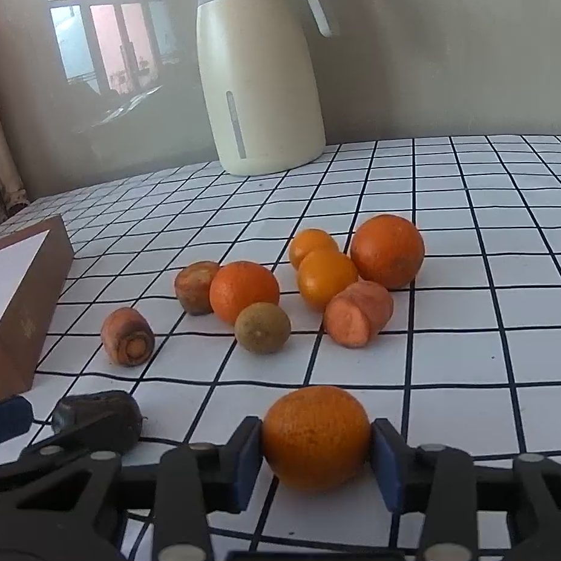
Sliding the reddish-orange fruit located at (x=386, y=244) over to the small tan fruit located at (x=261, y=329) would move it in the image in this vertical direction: down.
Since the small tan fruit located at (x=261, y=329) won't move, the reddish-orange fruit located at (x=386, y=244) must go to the left in the image to meet it.
